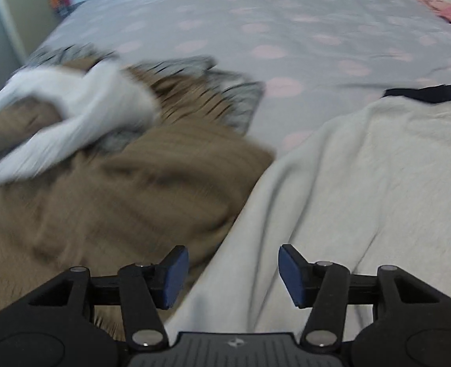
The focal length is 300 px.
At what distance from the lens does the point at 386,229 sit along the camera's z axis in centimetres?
28.4

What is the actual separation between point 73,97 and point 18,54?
191.8 centimetres

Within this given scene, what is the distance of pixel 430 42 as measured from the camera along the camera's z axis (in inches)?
24.09

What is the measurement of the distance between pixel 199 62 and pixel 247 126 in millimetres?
153

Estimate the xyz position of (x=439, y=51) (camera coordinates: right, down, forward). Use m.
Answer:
(0.571, -0.356, 0.583)

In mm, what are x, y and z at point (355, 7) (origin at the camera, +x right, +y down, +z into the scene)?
(419, -575, 776)

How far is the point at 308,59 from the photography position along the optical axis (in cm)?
54.4

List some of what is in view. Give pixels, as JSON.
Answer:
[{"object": "sleeve", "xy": [254, 217]}]

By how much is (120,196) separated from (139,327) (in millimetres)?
163

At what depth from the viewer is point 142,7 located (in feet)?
2.904

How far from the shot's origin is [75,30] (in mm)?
856

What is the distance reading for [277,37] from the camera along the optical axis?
622 mm

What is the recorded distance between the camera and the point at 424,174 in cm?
32.9

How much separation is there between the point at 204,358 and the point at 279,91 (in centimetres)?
47.1

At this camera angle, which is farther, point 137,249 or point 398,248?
point 398,248

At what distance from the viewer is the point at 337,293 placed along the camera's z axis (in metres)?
0.079

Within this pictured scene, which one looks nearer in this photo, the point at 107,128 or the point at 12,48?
the point at 107,128

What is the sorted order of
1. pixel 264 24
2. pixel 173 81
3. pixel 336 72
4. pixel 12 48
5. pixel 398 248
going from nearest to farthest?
pixel 398 248 → pixel 173 81 → pixel 336 72 → pixel 264 24 → pixel 12 48
